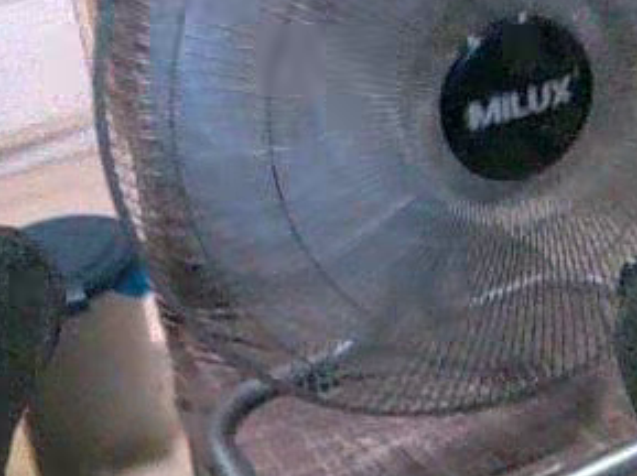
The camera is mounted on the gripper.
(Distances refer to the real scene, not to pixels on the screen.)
| point (395, 296) / point (470, 102) distance | 5.0 in |
| point (389, 316) / point (406, 51) distance | 6.5 in |
| point (400, 62) / point (450, 338) distance | 7.3 in |
| distance from camera to point (406, 51) | 18.8 in |
| point (400, 62) vs point (389, 316) closest | Point (400, 62) |
